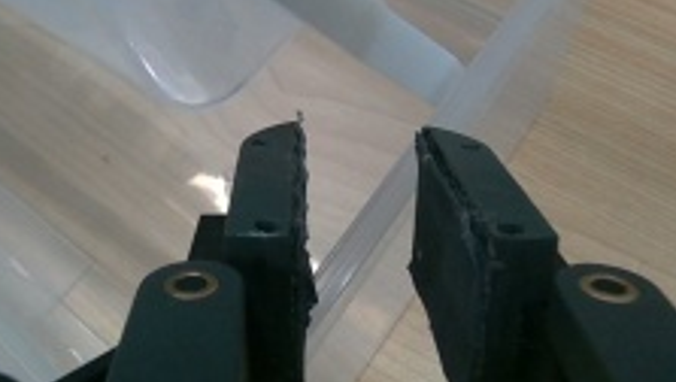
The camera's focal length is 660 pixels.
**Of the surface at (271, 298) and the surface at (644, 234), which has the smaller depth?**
the surface at (271, 298)

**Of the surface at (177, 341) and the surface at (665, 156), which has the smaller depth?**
the surface at (177, 341)

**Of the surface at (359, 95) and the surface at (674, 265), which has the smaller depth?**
the surface at (674, 265)

